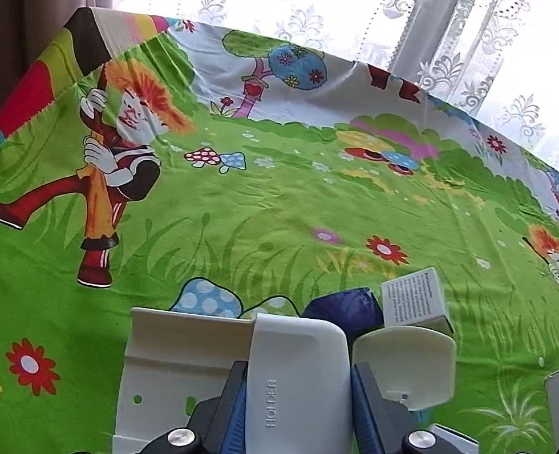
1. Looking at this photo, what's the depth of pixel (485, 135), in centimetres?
56.1 centimetres
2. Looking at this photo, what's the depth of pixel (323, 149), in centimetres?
41.9 centimetres
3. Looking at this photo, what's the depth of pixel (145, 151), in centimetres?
32.4 centimetres
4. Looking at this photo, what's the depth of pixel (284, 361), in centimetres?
10.4 centimetres
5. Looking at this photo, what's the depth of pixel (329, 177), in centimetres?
37.1 centimetres
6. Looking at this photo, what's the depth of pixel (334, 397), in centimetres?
9.8 centimetres
